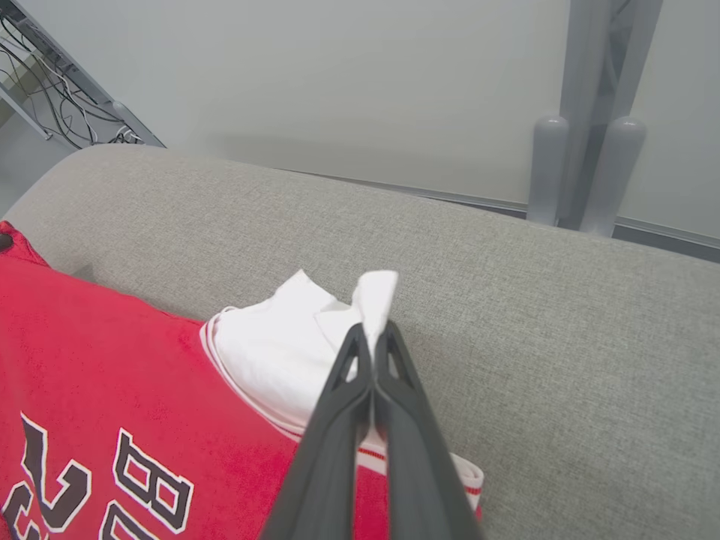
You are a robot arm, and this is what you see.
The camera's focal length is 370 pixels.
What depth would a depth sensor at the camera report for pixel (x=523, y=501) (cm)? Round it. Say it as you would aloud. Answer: Fifteen centimetres
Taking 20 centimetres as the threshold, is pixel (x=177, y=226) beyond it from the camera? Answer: Yes
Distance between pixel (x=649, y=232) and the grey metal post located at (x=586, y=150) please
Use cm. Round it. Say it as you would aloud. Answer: Fourteen centimetres
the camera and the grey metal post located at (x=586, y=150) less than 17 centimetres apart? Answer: No
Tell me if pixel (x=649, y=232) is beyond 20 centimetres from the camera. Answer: Yes
